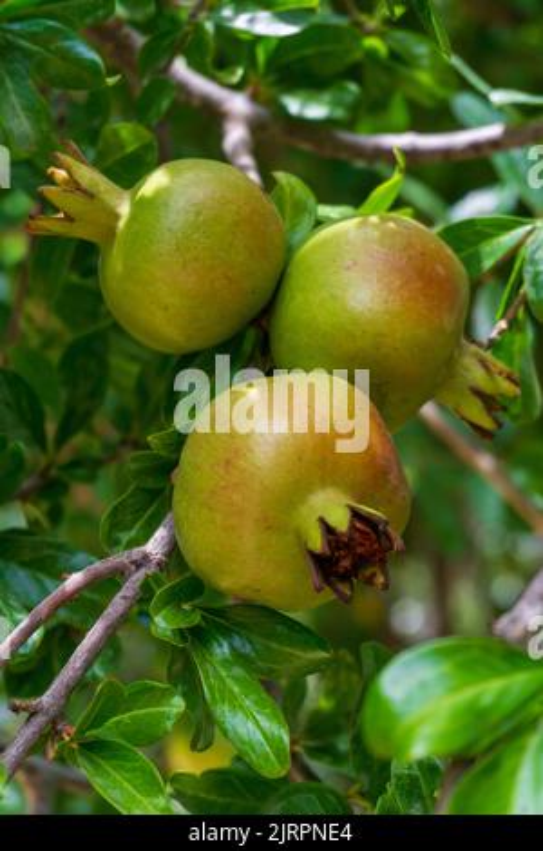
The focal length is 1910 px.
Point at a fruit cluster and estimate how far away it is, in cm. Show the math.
Pixel: (319, 325)
Opposite edges: (171, 165), (384, 585)
Size in pixels = √((384 - 171)² + (585 - 165)²) = 471 px
Actual size ≈ 17.1 cm
Depth = focal length · actual size / size in pixels = 1910 · 17.1 / 471 = 69.3 cm
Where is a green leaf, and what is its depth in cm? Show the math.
Pixel: (241, 705)
Opposite edges: (196, 627), (283, 774)
Size in pixels = √((283 - 196)² + (774 - 627)²) = 171 px
Actual size ≈ 5.8 cm
Depth = focal length · actual size / size in pixels = 1910 · 5.8 / 171 = 64.8 cm
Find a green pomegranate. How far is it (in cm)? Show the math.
Pixel: (172, 247)
Opposite edges: (42, 189), (272, 292)
Size in pixels = √((272 - 42)² + (292 - 189)²) = 252 px
Actual size ≈ 9.3 cm
Depth = focal length · actual size / size in pixels = 1910 · 9.3 / 252 = 70.5 cm
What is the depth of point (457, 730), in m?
0.540
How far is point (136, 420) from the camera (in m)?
0.918
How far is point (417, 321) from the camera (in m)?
0.686
